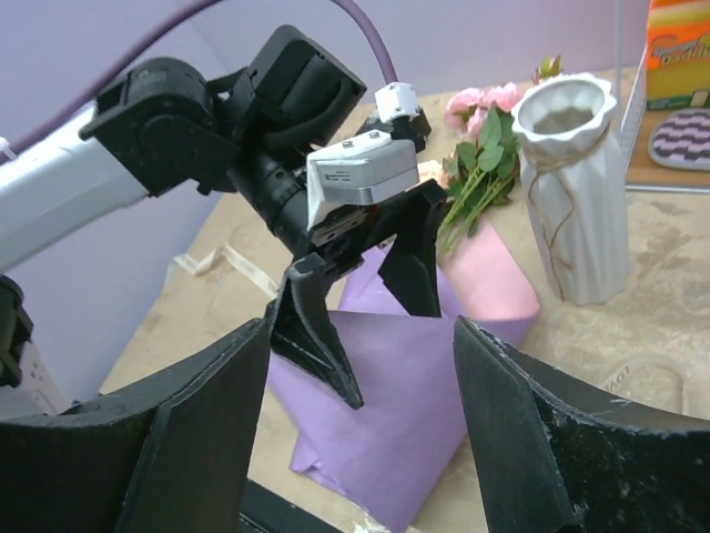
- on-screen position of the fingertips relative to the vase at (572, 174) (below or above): below
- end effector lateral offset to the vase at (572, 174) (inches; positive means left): -6
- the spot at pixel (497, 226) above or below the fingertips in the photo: above
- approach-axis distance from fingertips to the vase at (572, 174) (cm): 18
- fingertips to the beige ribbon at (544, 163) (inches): 10
